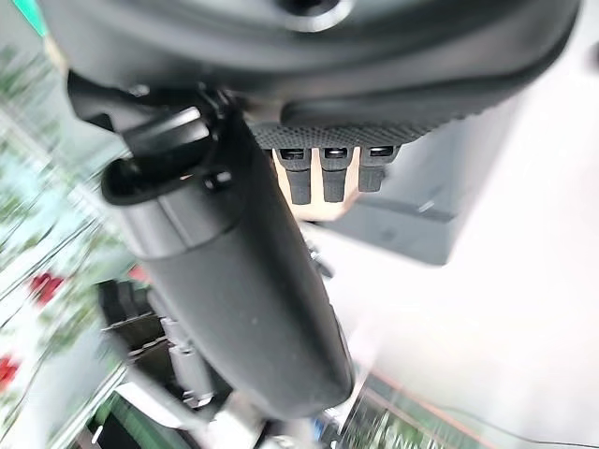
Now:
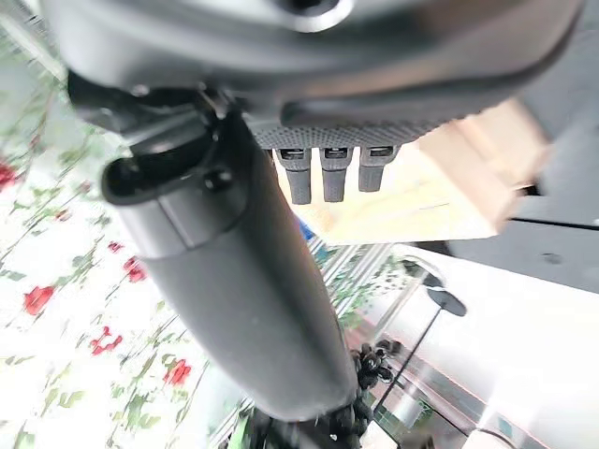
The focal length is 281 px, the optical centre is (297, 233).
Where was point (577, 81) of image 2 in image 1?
hidden
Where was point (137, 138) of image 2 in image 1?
on the gripper
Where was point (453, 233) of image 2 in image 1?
[317, 210]
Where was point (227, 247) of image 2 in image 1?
on the gripper
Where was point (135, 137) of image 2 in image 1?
on the gripper
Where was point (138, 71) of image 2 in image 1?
on the gripper
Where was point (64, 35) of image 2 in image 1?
on the gripper
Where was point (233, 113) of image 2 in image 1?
on the gripper
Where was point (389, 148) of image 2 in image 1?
on the gripper
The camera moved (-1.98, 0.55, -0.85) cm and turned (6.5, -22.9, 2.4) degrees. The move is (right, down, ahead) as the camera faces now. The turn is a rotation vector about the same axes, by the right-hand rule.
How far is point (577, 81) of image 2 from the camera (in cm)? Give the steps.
Same point in image 1: hidden, so can't triangulate
Depth ≈ 24.3 cm
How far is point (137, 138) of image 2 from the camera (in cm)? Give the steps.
Same point in image 1: it moves with the camera, so can't triangulate
Depth ≈ 5.6 cm
